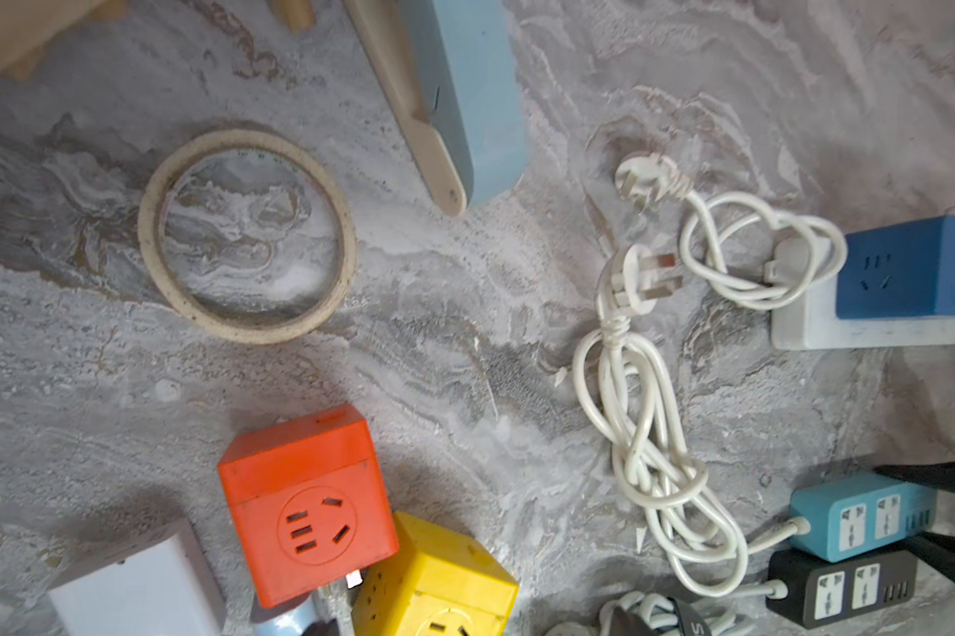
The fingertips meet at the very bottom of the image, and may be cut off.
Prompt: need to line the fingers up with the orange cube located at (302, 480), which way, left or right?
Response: Left.

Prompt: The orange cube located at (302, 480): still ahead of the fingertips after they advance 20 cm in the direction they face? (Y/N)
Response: N.

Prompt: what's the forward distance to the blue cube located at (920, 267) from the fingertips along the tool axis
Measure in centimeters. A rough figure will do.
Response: 23 cm.

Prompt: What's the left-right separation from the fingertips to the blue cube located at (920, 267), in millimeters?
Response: Right by 292 mm.

